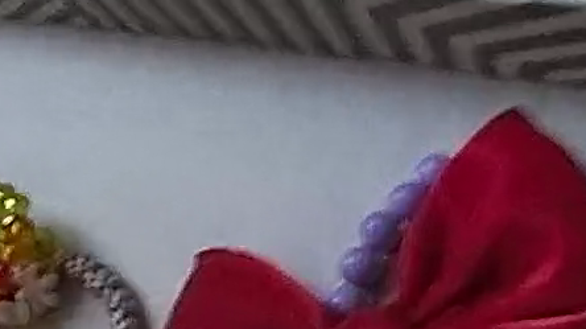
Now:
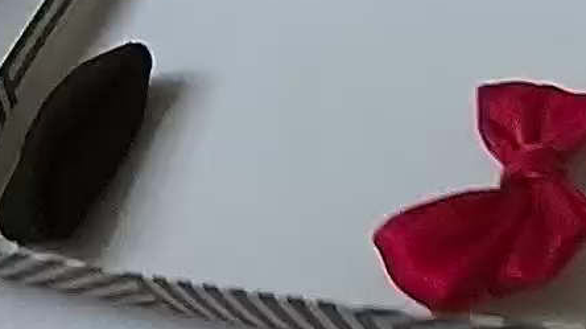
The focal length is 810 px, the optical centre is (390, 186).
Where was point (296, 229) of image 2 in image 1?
out of view
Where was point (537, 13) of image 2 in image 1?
out of view
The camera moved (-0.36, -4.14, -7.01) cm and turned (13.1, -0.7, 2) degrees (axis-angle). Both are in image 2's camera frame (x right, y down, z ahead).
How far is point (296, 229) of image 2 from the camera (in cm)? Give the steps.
In image 1: out of view, so can't triangulate
Estimated depth ≈ 32.2 cm
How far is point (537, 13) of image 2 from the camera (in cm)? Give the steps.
In image 1: out of view, so can't triangulate
Estimated depth ≈ 35.4 cm
